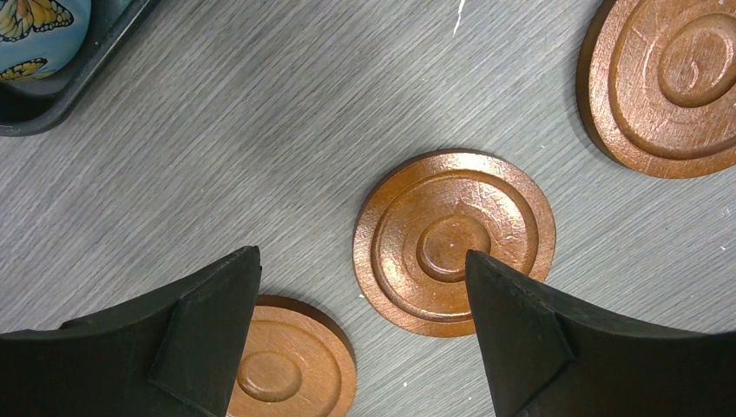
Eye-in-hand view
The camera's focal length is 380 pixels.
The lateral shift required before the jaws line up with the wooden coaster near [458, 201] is 5.0 cm to the right.
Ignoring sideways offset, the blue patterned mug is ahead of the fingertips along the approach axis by 6.5 cm.
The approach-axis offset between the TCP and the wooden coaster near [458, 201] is 4.7 cm.
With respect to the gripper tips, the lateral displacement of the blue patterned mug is 12.3 cm to the left.
